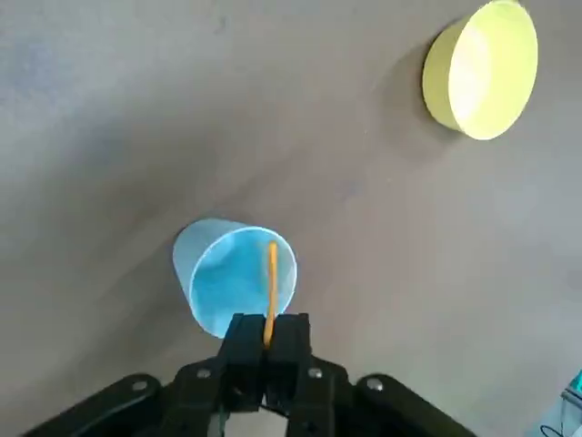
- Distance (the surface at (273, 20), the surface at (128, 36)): 4 inches.
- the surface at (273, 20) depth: 11 inches.
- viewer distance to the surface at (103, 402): 3 inches.
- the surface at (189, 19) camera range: 10 inches.
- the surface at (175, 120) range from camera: 10 inches.
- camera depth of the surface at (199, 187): 11 inches.
